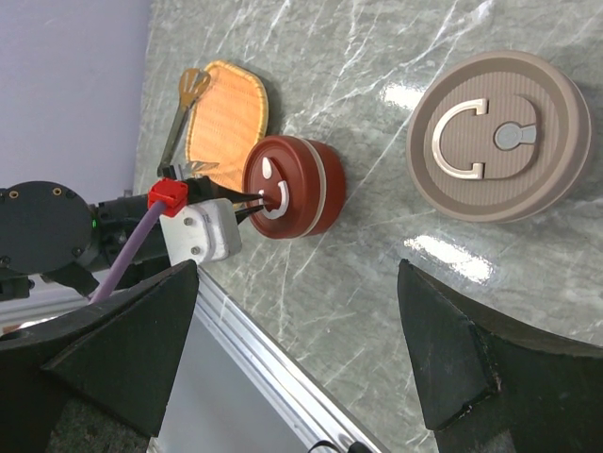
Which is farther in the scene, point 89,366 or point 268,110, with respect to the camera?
point 268,110

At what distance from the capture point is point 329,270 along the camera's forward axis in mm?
448

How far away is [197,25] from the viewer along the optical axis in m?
0.642

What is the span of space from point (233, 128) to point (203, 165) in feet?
0.268

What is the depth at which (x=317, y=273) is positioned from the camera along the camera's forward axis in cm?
46.3

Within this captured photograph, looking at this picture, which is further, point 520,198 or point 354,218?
point 354,218

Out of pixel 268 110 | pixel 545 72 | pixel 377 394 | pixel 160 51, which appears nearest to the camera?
pixel 545 72

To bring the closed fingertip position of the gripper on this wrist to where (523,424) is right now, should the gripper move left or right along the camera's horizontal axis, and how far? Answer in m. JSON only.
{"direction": "right", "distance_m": 0.043}

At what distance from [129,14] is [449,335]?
0.943m

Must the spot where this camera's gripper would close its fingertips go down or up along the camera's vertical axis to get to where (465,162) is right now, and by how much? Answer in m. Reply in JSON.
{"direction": "up", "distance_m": 0.062}

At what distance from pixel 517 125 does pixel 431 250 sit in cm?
14.8

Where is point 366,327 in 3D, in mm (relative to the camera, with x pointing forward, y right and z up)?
(411, 65, -115)

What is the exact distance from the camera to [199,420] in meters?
0.706

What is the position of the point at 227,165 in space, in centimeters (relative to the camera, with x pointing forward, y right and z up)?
(57.8, -12.7, 9.1)

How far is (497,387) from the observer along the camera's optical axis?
6.9 centimetres

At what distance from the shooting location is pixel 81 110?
80.4cm

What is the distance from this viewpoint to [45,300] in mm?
847

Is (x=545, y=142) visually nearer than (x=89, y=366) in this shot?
No

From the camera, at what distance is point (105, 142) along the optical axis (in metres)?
0.861

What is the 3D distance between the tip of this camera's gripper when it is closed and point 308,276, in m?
0.329

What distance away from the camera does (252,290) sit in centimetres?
56.3

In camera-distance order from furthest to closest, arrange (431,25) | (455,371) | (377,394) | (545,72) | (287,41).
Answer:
1. (287,41)
2. (377,394)
3. (431,25)
4. (545,72)
5. (455,371)

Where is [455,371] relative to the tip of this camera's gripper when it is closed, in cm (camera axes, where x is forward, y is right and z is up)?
(-6.0, 4.1, -1.7)

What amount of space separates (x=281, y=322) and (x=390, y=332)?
0.181m

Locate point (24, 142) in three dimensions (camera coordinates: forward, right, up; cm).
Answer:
(76.3, -59.3, 16.9)

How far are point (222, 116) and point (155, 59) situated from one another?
321mm

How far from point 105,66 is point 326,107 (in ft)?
2.042
